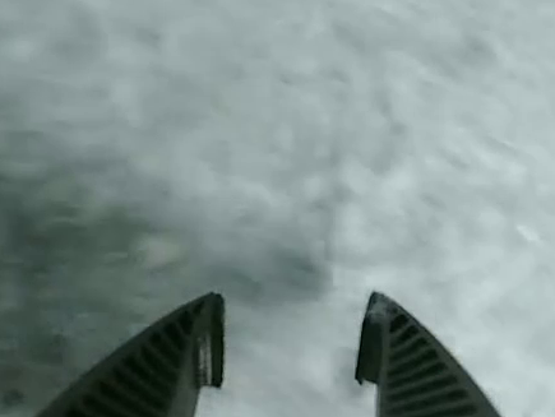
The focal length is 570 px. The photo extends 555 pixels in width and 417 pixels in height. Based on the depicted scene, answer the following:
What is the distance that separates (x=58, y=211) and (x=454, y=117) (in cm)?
10.0

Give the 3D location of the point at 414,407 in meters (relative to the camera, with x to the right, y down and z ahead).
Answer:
(0.022, 0.032, 0.094)

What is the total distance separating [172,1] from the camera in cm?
13.6

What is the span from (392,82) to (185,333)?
0.265ft

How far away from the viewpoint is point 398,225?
0.144m

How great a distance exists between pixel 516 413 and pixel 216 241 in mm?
88

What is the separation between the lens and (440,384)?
9.8 centimetres

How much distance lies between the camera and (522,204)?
5.95 inches

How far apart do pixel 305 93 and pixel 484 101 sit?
48 mm

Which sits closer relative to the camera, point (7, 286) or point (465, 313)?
point (7, 286)

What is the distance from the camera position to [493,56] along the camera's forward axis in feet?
0.500

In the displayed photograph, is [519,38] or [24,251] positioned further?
[519,38]

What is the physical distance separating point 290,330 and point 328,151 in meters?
0.044

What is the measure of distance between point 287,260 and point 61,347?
5.4cm

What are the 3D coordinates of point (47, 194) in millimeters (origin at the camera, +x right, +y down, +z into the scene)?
(-51, -3, 127)

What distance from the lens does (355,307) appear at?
0.140 m

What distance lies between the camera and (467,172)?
0.149m

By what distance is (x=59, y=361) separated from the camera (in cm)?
12.6

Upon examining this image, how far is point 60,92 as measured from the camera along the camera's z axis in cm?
12.9

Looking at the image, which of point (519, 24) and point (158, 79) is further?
point (519, 24)

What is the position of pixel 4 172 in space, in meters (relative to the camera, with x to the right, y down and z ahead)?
(-0.060, -0.008, 0.125)
